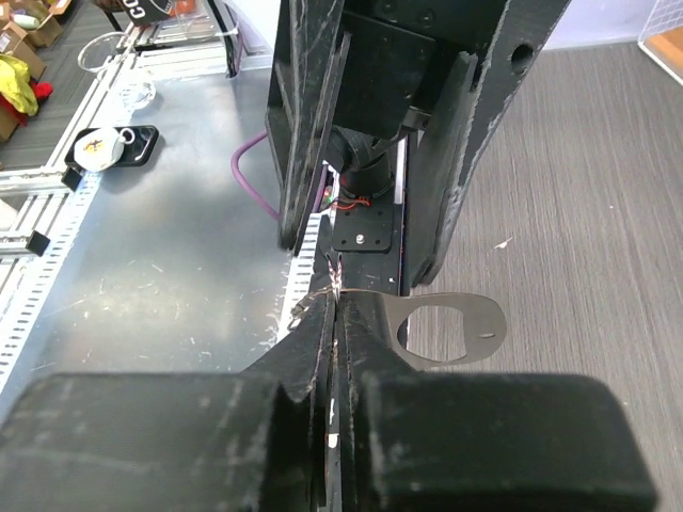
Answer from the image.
[request] What's the camera depth reading for the spot at <136, 116>, in centimetres? No need to be exact. Number only.
[reply] 70
[request] Depth of the spot at <34, 164> from the viewer, in centimetres? No need to be exact. Number only.
[reply] 208
[request] In this picture, how far from the camera is the spot at <407, 25>, in centimetres? No need to be exact. Number only.
[reply] 15
